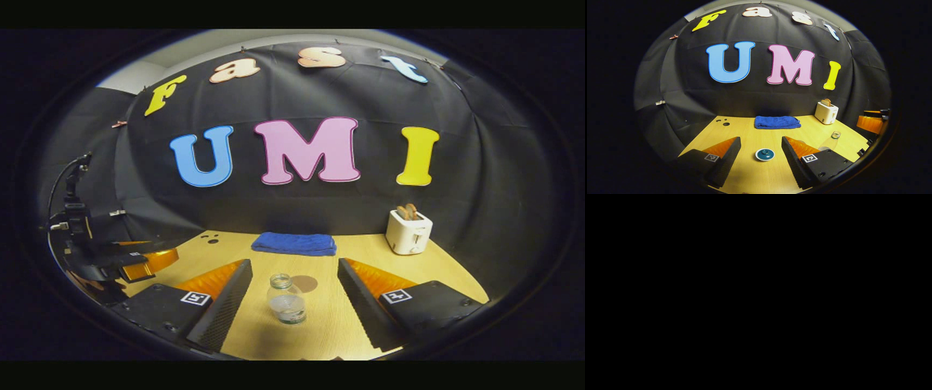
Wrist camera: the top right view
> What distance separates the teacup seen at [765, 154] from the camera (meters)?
0.300 meters
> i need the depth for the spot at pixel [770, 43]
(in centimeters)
46.3 centimeters
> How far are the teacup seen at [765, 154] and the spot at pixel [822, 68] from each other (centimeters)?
76.4 centimeters
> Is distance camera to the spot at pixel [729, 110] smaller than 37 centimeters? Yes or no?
No
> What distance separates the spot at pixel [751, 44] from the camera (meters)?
0.461 meters
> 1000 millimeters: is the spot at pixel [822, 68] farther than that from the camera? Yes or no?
No
